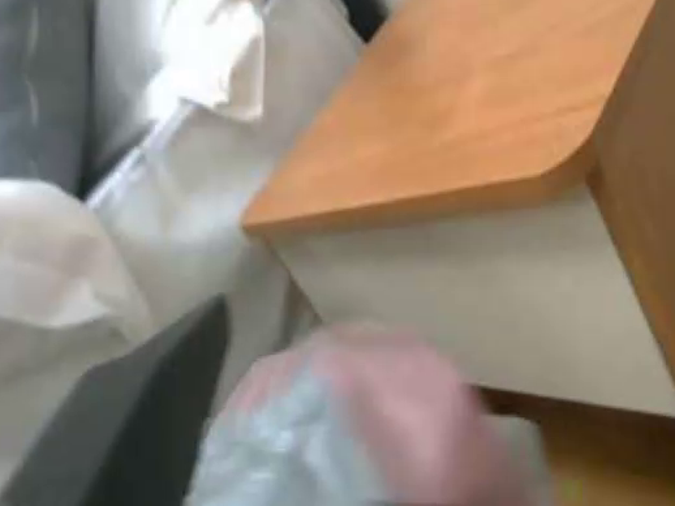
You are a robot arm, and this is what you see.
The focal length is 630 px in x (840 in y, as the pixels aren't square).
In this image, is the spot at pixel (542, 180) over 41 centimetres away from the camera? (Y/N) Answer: N
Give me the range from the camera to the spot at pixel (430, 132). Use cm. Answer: The spot at pixel (430, 132) sits about 43 centimetres away.
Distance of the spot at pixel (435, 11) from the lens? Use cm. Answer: Depth: 60 centimetres.
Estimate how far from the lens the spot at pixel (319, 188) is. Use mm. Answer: About 506 millimetres from the camera.
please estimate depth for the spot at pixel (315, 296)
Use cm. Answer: Approximately 61 centimetres.
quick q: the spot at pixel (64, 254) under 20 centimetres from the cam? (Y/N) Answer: N
